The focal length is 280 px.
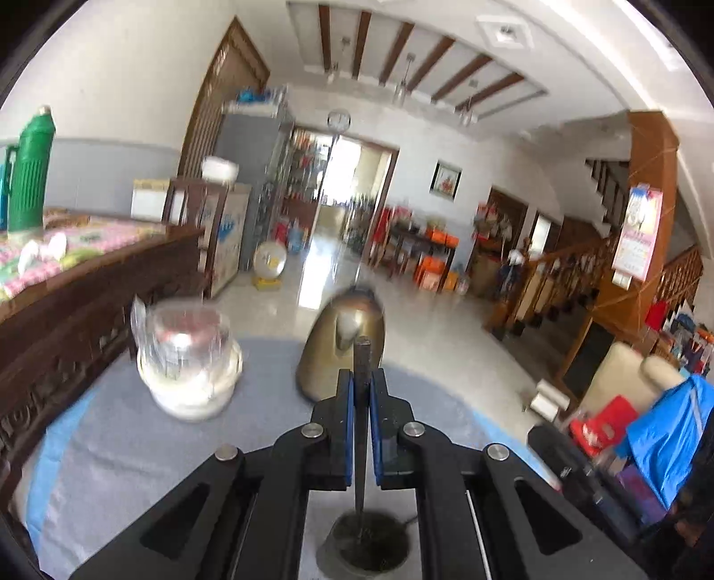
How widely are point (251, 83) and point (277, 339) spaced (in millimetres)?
3282

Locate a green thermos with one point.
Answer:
(31, 170)

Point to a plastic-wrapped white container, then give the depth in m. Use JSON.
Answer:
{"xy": [190, 362], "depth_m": 0.332}

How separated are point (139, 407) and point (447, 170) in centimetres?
474.4

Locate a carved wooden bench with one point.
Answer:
(67, 312)

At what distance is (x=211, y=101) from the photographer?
170.8cm

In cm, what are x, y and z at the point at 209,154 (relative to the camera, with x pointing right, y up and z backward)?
(-144.4, 149.1, -211.6)

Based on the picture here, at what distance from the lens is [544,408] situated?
1.46 metres

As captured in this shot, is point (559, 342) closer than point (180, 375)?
No

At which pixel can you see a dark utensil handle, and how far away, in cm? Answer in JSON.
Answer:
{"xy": [362, 357], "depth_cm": 10.9}

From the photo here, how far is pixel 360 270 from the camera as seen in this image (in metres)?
3.86

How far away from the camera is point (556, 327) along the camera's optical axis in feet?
7.96

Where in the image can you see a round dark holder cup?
[364, 542]

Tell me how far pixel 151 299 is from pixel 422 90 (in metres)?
3.86

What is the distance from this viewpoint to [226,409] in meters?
0.41

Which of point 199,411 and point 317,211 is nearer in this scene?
point 199,411

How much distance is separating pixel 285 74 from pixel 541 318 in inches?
184.65

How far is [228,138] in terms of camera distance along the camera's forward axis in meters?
2.14

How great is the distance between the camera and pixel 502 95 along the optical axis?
2072mm

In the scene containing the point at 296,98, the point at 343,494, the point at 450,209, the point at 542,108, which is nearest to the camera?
the point at 343,494

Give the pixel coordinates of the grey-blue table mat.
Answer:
(112, 446)

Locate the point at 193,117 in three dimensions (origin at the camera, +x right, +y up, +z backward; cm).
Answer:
(-135.6, 157.8, -157.9)

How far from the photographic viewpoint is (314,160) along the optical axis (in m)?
3.87
